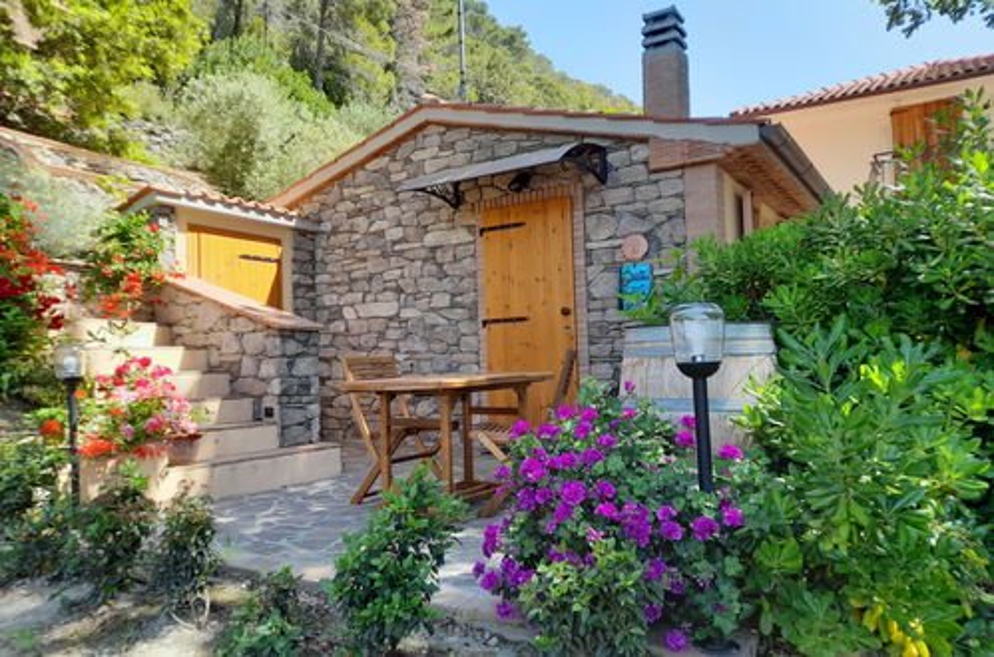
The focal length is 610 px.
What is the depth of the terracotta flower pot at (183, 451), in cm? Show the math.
Endpoints: (168, 449), (198, 449)
Real size ≈ 20.0 cm
Apparent size = 198 − 168 = 30 px
Depth = focal length × real size / apparent size = 610 × 20.0 / 30 = 406.7 cm
